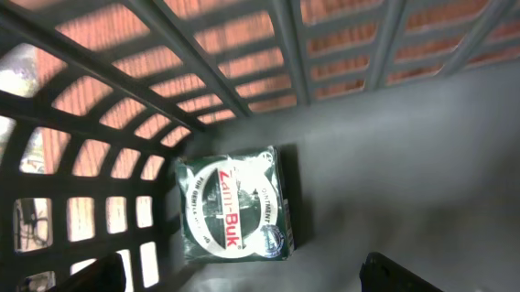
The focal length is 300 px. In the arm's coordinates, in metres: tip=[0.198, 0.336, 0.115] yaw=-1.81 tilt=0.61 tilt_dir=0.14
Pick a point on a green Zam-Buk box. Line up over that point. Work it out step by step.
Green Zam-Buk box: pixel (234, 205)
Where the gripper would land: (269, 240)
Error right in the image ~ -0.020 m
Error up in the image ~ 0.019 m
Image right, in the arm's axes = (cos(yaw), sin(yaw)) = (cos(-1.81), sin(-1.81)) = (-0.237, -0.972)
Image up, in the arm's axes = (-sin(yaw), cos(yaw)) = (0.972, -0.237)
Move = error right * image right + error up * image up = -0.020 * (-0.237, -0.972) + 0.019 * (0.972, -0.237) = (0.023, 0.015) m
Goal = tip + move = (0.198, 0.336) + (0.023, 0.015) = (0.221, 0.351) m
Distance to move = sqrt(0.023**2 + 0.015**2) = 0.027 m
Lined up already (within 0.02 m)? 0.027 >= 0.02, so no
